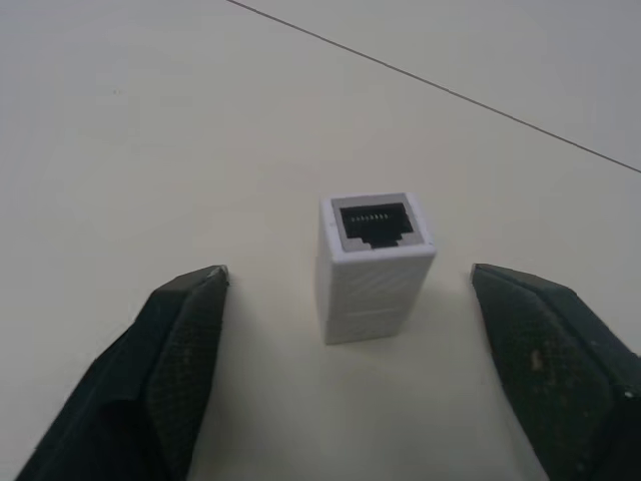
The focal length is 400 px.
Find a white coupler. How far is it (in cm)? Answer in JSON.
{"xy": [373, 265], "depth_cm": 7.5}
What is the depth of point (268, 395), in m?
0.09
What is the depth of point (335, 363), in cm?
9.1
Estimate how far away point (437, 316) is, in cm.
9.8
